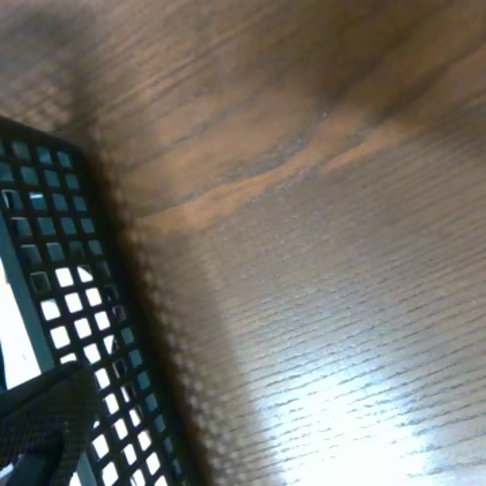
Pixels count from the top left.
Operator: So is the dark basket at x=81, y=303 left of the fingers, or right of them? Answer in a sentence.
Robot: Compared with the jaws, the dark basket is off to the left.
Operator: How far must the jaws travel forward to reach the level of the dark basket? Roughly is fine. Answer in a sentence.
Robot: The forward distance from the fingertips along the approach axis to the dark basket is 4 inches.
